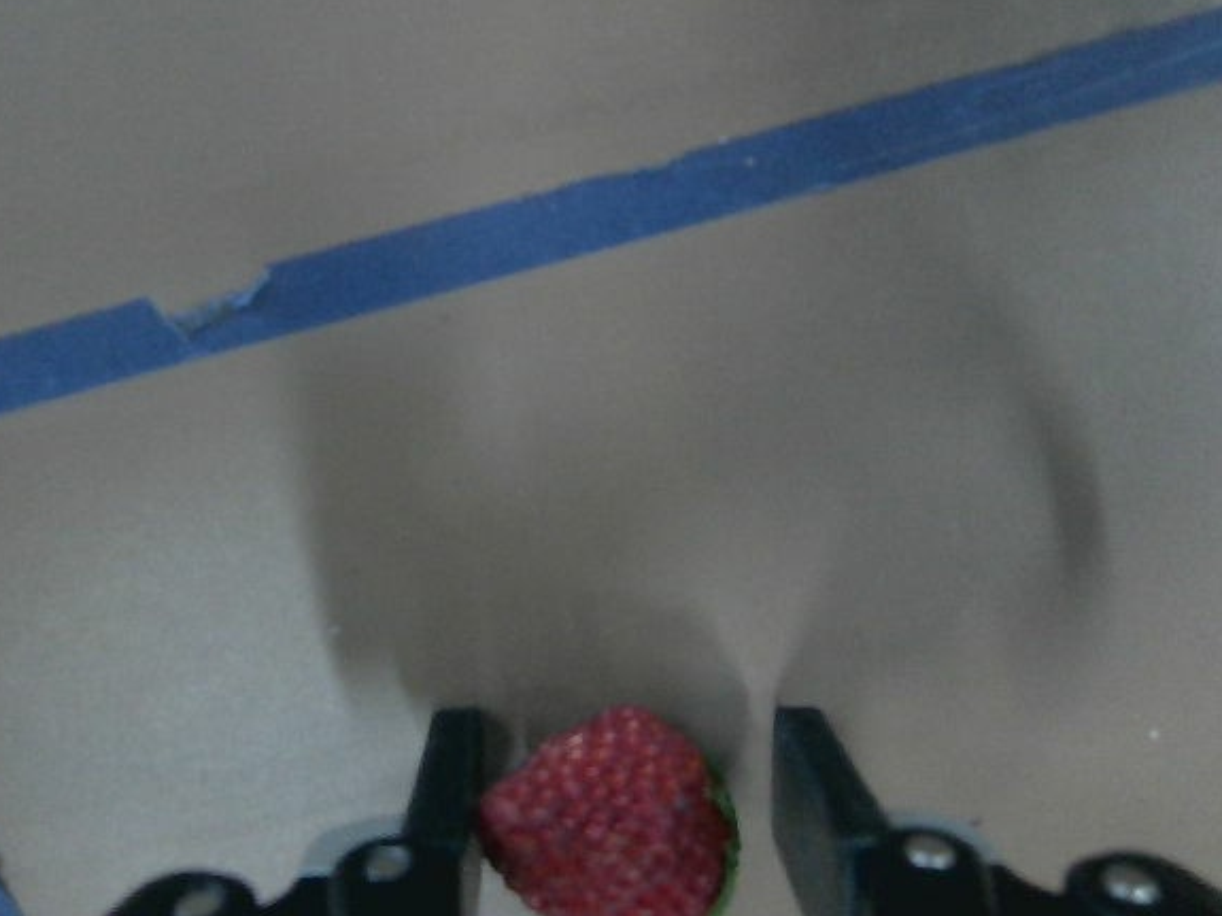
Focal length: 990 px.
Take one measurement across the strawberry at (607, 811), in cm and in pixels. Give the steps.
Actual span: about 3.7 cm
Edges: (479, 811), (732, 811)
Apparent span = 732 - 479 = 253 px
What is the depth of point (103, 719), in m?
0.14
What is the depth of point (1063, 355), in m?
0.15
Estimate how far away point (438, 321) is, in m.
0.14
